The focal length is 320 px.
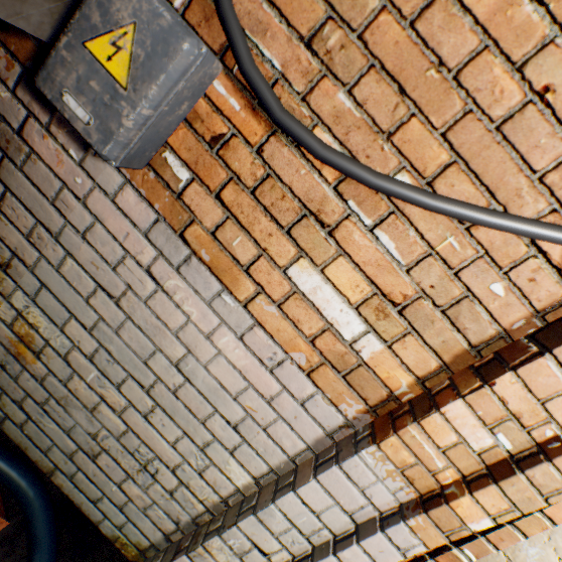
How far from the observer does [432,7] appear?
2.31 ft

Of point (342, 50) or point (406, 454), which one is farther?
point (406, 454)

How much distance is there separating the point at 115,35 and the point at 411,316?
1.06 m

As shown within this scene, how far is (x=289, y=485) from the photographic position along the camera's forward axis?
3.74ft

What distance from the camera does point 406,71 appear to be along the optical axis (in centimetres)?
76

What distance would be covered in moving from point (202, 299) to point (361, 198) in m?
0.61

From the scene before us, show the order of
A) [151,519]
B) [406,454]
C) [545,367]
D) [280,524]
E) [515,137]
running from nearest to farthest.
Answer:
[515,137]
[545,367]
[406,454]
[280,524]
[151,519]

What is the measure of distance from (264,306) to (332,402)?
0.40m

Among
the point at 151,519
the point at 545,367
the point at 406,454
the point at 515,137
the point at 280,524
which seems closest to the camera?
the point at 515,137

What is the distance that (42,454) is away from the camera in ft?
4.79

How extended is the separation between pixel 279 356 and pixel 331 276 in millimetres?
334

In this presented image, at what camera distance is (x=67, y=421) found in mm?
1377

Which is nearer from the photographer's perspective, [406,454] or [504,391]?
[504,391]

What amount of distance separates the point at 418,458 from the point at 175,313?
89 centimetres

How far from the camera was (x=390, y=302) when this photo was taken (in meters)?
0.96

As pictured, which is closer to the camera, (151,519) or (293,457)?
(293,457)

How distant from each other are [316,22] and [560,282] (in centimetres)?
90

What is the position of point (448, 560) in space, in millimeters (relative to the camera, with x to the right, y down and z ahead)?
(653, 1087, 1292)

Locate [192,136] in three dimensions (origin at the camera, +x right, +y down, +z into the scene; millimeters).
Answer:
(-263, -431, 946)

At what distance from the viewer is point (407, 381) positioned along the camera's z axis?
102 cm

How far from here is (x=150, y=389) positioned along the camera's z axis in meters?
1.25

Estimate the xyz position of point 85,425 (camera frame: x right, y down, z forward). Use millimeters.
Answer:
(-817, 601, 1364)

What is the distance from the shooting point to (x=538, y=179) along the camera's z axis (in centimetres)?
76
